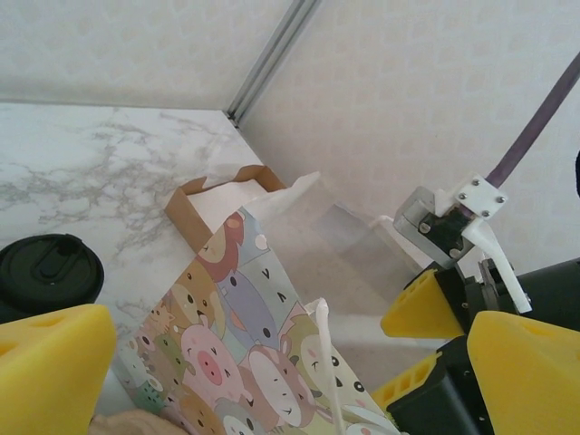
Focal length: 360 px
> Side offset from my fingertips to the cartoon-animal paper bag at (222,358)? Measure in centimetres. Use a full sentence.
The left/right gap between the gripper fingers and the cartoon-animal paper bag at (222,358) measures 4.8 centimetres to the left.
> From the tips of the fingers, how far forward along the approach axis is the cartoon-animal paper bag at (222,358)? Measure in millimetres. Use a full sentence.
Counting only the direction the gripper points, the cartoon-animal paper bag at (222,358) is ahead of the jaw tips by 93 millimetres.
